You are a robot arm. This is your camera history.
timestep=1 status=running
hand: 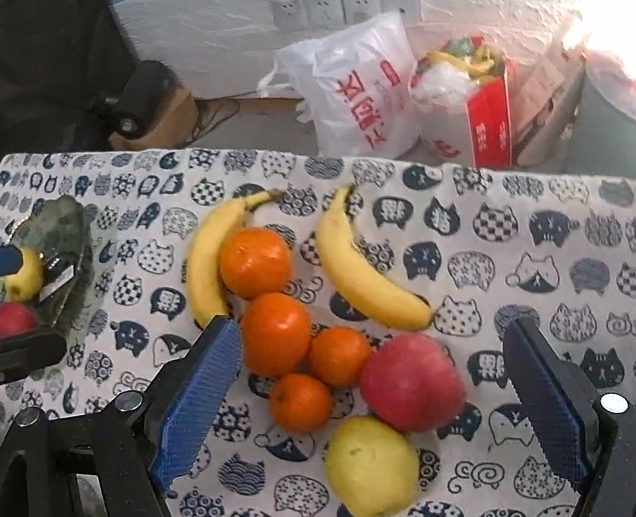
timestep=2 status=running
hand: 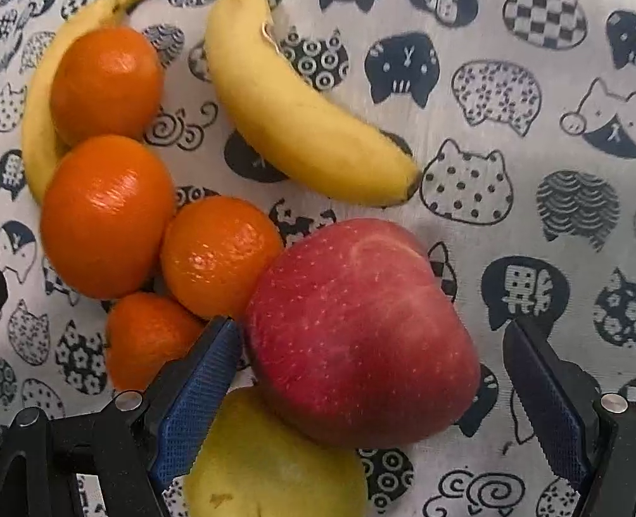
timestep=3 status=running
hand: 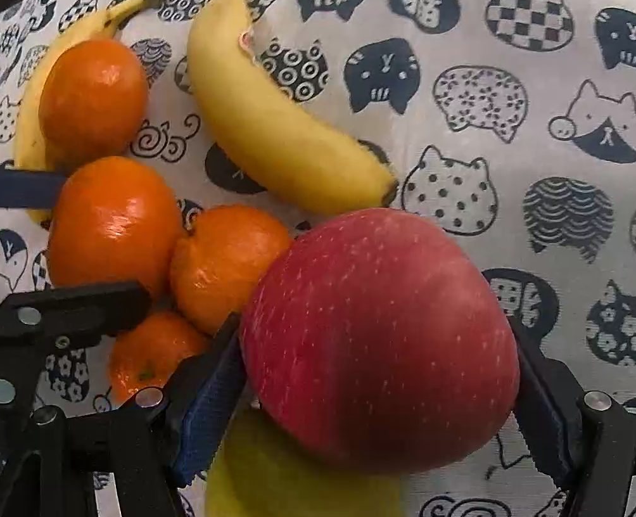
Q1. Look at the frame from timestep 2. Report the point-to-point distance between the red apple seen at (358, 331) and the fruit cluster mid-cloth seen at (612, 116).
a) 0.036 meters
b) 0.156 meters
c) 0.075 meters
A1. b) 0.156 meters

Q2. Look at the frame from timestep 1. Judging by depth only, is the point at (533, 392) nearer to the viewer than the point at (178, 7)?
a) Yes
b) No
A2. a) Yes

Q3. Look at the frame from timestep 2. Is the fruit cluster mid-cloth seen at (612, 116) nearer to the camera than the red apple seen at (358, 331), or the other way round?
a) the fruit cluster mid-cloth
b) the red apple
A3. b) the red apple

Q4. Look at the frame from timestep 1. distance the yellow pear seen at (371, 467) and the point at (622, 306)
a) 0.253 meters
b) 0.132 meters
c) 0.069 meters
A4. a) 0.253 meters

